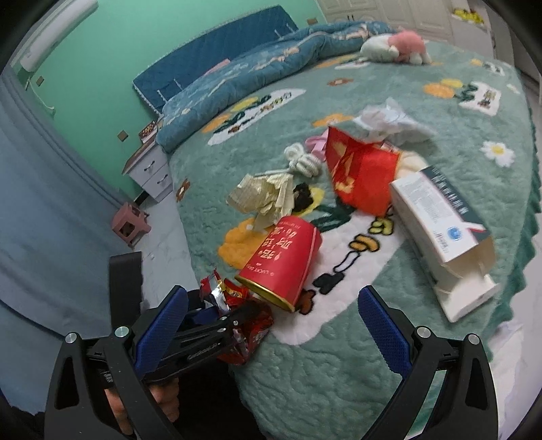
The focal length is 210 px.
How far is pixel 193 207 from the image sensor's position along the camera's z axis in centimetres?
42.8

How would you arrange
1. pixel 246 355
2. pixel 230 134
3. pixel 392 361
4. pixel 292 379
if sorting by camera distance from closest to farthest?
pixel 392 361 < pixel 292 379 < pixel 246 355 < pixel 230 134

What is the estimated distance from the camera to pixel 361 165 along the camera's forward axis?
0.687ft

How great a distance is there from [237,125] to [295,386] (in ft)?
2.100

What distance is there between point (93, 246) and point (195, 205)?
113.1 cm

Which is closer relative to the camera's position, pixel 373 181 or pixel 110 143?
pixel 373 181

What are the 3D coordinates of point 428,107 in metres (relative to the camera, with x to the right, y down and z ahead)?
(0.313, -0.241, 0.270)

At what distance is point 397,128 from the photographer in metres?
0.209

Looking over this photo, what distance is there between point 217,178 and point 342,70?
61.4 cm

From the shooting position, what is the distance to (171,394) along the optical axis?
13.3 cm

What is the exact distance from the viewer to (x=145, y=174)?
1483mm

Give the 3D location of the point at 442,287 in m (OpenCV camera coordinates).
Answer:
(0.144, 0.049, 0.126)

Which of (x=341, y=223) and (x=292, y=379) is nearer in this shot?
(x=292, y=379)

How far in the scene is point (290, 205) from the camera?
10.06 inches

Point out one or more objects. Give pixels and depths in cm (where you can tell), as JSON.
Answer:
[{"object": "nightstand", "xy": [152, 172], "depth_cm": 150.8}, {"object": "pink stool", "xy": [130, 224], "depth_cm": 146.4}, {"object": "plush toy", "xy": [396, 47]}, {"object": "blue quilt", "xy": [253, 67], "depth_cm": 76.3}]

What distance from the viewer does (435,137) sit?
23.0cm

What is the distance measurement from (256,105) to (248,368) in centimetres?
71.3

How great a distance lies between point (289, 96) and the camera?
56.1 centimetres
